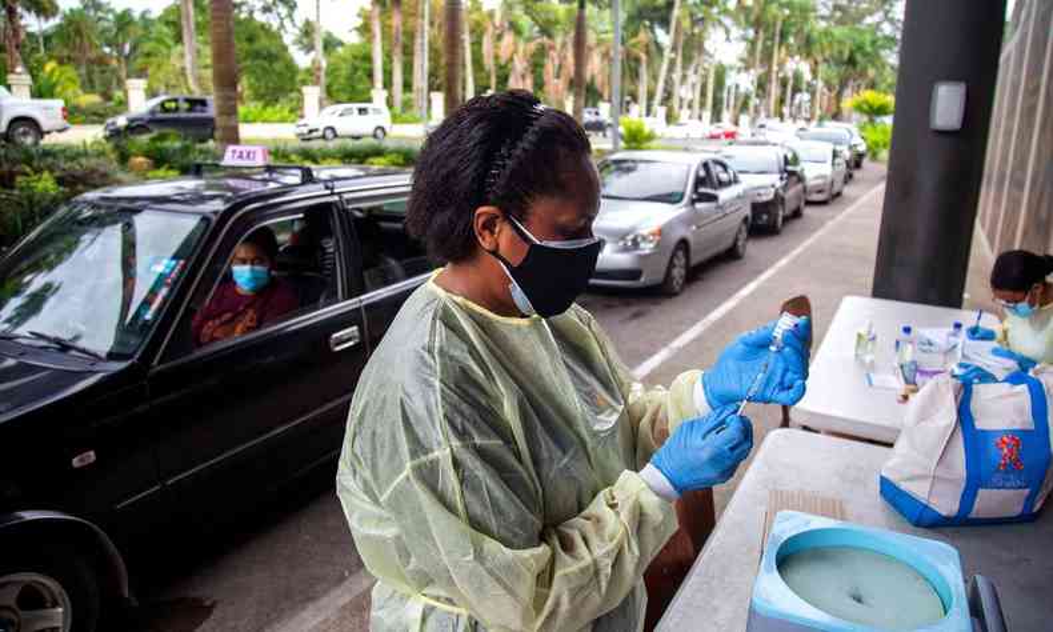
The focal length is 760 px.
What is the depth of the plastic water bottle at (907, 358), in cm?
359.6
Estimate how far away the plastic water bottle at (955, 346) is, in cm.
363.0
